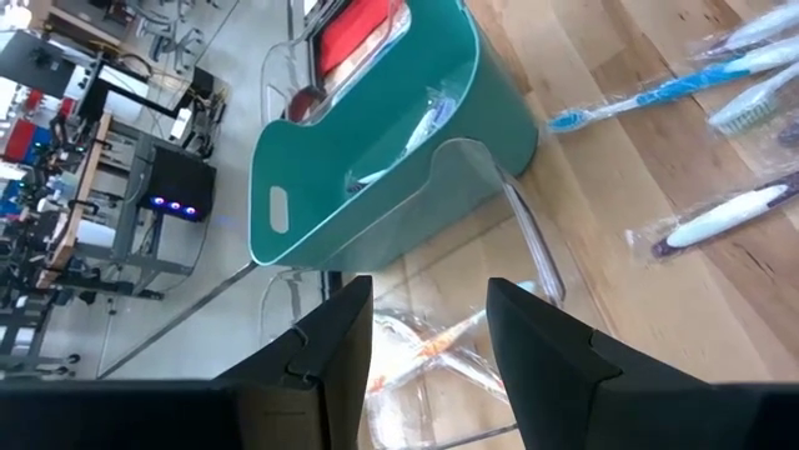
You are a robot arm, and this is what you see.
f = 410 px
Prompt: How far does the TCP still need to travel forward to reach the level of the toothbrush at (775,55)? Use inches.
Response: about 6.1 inches

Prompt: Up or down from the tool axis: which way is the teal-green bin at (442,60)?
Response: up

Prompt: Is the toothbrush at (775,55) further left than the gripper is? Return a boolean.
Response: false

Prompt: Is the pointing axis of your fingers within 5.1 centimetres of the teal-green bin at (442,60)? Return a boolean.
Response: false

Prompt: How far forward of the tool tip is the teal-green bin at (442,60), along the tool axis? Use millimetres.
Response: about 340 millimetres

